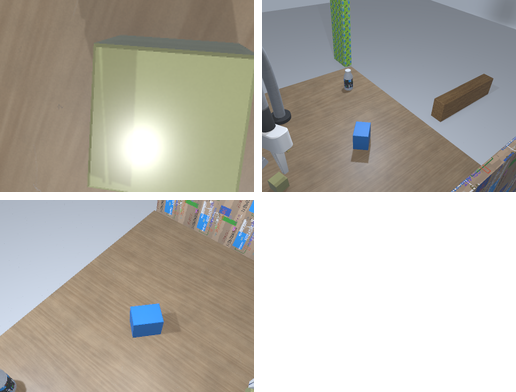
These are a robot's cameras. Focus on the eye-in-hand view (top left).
Can you tell me which is farther away, the spot at pixel (117, 14) or the block at (171, 117)?
Answer: My answer is the spot at pixel (117, 14).
whether the spot at pixel (31, 12) is farther from the viewer than the spot at pixel (118, 94)
Return a boolean.
Answer: True
Is the spot at pixel (41, 82) more than 60 millimeters from where the picture was taken? Return a boolean.
Answer: True
Is the spot at pixel (167, 182) more than 70 millimeters from where the picture was taken? Return a boolean.
Answer: True
need distance the block at (171, 117) to the spot at pixel (31, 12)
(in millimetres) A rough figure will do.
Answer: The distance is about 80 millimeters.
How far is the spot at pixel (167, 182) located from the spot at pixel (41, 82)? (in millimetres) A rough figure will do.
Answer: My estimate is 75 millimeters.
